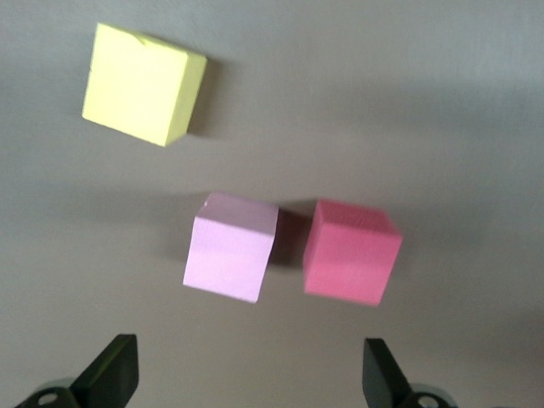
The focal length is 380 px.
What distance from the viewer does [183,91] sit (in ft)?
0.88

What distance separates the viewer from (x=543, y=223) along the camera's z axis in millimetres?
332

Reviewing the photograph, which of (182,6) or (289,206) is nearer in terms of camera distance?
(182,6)

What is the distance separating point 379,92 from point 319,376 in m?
0.29

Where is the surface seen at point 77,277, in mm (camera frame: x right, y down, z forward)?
(-190, 72, 373)

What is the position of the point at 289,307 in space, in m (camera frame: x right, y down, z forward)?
(0.017, 0.101, 0.373)

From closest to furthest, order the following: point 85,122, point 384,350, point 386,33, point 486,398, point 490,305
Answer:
point 384,350
point 386,33
point 85,122
point 490,305
point 486,398

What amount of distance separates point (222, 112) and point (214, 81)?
0.02m

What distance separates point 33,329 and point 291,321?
27.0cm

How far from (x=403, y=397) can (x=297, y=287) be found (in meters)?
0.26

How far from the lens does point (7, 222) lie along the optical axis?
0.36 m

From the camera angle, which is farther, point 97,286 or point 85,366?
point 85,366

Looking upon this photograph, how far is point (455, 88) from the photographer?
0.983ft

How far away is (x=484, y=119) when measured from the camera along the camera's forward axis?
0.31m

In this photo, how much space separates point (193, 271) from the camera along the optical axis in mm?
295

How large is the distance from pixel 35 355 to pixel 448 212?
1.459ft

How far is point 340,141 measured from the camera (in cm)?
31.8

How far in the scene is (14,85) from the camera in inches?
12.42

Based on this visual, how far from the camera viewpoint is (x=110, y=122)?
261mm

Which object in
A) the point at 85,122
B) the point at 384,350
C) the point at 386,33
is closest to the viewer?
the point at 384,350

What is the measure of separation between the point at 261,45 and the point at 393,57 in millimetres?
101

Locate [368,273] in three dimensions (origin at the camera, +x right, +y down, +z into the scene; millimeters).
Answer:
(73, 53, 290)

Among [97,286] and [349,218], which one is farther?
[97,286]
